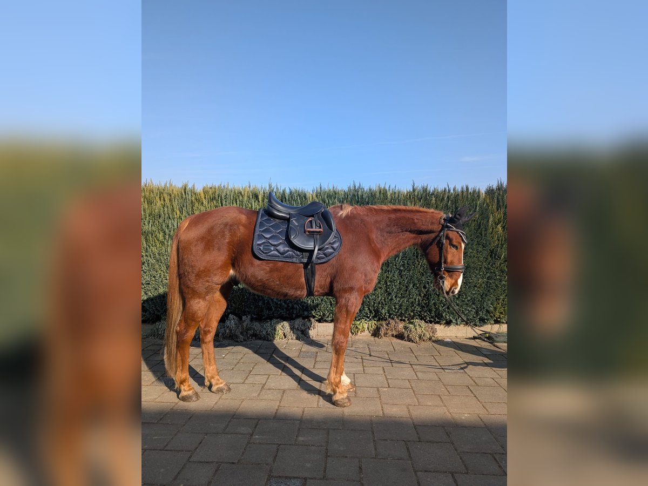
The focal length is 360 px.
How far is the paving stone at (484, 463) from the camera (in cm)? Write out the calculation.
Opposite edges: (463, 462), (506, 464)
True size ≈ 31.3 cm
Size in pixels = sqrt((506 - 463)^2 + (464 - 462)^2) = 43 px
Distance = focal length * true size / size in pixels = 360 * 31.3 / 43 = 262.0 cm
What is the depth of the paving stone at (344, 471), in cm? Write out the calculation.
Opposite edges: (326, 469), (359, 469)
True size ≈ 24.1 cm
Size in pixels = 359 - 326 = 33 px
Distance = focal length * true size / size in pixels = 360 * 24.1 / 33 = 262.9 cm
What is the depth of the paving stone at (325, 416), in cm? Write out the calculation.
Opposite edges: (302, 417), (343, 417)
True size ≈ 37.8 cm
Size in pixels = 343 - 302 = 41 px
Distance = focal length * true size / size in pixels = 360 * 37.8 / 41 = 331.9 cm
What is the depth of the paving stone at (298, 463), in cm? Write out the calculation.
Opposite edges: (275, 460), (325, 464)
True size ≈ 37.3 cm
Size in pixels = sqrt((325 - 275)^2 + (464 - 460)^2) = 50 px
Distance = focal length * true size / size in pixels = 360 * 37.3 / 50 = 268.6 cm
